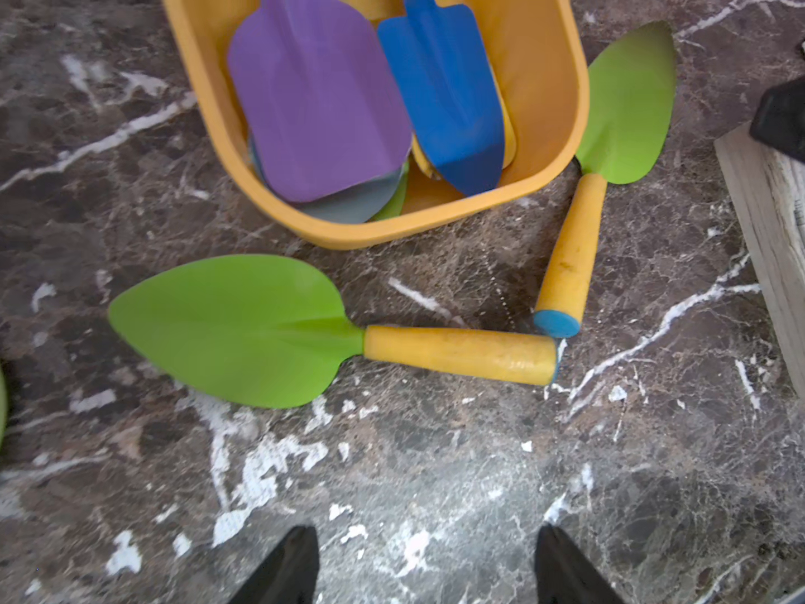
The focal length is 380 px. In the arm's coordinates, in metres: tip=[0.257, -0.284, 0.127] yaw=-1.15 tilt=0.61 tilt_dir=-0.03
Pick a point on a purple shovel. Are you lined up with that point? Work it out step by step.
Purple shovel: pixel (310, 68)
Going straight down, the gripper lands at: (364, 448)
Gap right in the image ≈ -0.031 m
Gap up in the image ≈ 0.174 m
Image right, in the arm's axes = (cos(yaw), sin(yaw)) = (cos(-1.15), sin(-1.15)) = (0.408, -0.913)
Image up, in the arm's axes = (-sin(yaw), cos(yaw)) = (0.913, 0.408)
Move = gap right · image right + gap up · image up = -0.031 · (0.408, -0.913) + 0.174 · (0.913, 0.408) = (0.146, 0.099) m
Target = tip + move = (0.257, -0.284) + (0.146, 0.099) = (0.403, -0.185) m
Length of the move = √(0.146² + 0.099²) = 0.176 m
Lined up (within 0.02 m)? 0.176 ≥ 0.02, so no
